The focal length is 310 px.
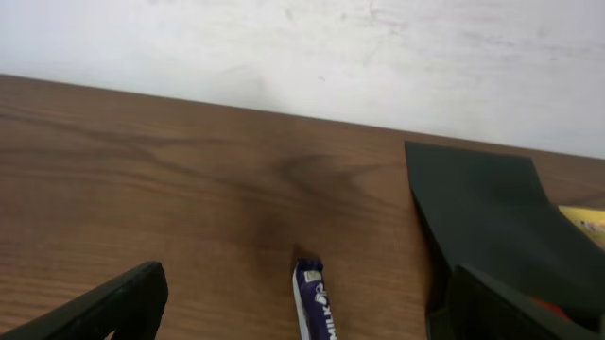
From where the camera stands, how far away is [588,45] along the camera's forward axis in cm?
38.2

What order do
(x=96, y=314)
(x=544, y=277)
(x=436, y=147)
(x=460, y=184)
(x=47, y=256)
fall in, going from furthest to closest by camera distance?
1. (x=436, y=147)
2. (x=460, y=184)
3. (x=47, y=256)
4. (x=544, y=277)
5. (x=96, y=314)

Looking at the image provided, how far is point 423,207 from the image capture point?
0.37 meters

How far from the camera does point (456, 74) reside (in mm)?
428

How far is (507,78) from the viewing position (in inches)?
16.81

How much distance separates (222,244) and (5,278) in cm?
21.3

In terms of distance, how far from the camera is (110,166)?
38.7cm

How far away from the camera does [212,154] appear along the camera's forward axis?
0.41 metres

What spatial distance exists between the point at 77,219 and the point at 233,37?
29.3 cm

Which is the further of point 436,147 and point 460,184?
point 436,147

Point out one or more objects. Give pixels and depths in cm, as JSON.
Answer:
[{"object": "plain white wall", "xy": [283, 47], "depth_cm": 41.6}]

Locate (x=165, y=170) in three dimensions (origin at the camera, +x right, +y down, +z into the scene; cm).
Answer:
(-17.8, 0.0, 39.2)

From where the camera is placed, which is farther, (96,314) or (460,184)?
(460,184)

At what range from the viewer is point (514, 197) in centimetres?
41.9

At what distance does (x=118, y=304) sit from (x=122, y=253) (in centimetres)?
30.6

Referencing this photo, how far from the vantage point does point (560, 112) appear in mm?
464

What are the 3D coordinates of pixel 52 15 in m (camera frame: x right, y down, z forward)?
(-0.337, -0.207, 0.406)

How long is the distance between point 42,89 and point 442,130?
2.038ft
